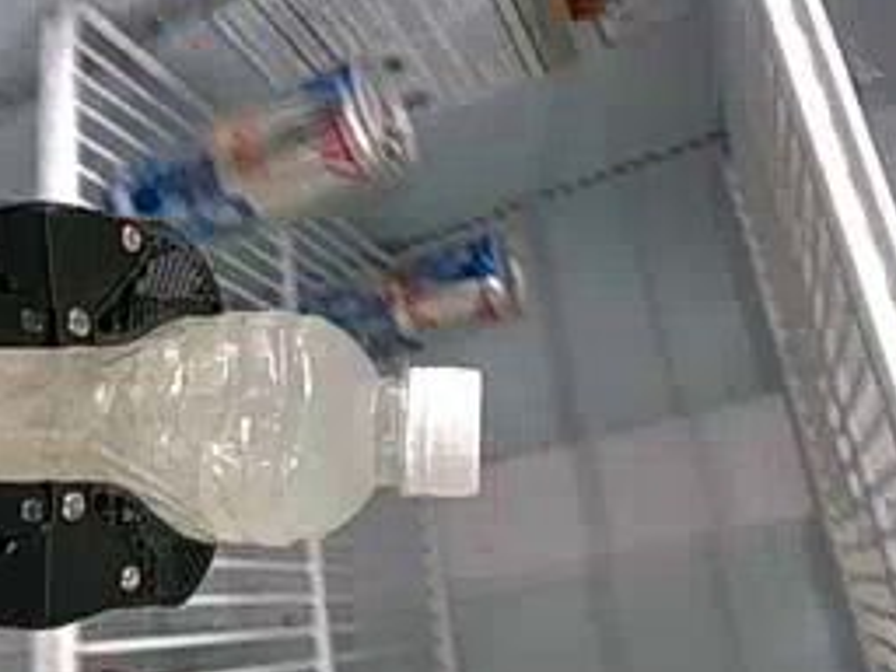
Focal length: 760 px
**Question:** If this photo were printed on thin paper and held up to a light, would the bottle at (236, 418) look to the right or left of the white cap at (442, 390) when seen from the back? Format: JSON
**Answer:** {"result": "right"}

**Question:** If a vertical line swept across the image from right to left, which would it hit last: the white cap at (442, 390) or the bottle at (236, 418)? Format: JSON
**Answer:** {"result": "the bottle"}

